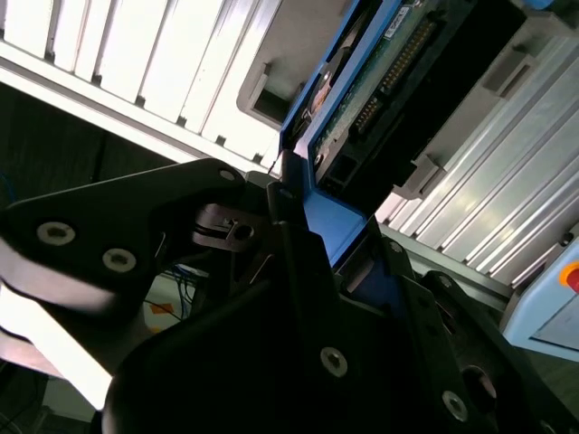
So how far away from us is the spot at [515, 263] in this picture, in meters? Its depth is about 0.429 meters.
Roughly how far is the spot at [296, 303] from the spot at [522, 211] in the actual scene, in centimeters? Somewhere around 40.7 centimeters.
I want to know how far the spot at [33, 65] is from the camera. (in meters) About 0.306 meters from the camera.
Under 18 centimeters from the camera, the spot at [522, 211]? no
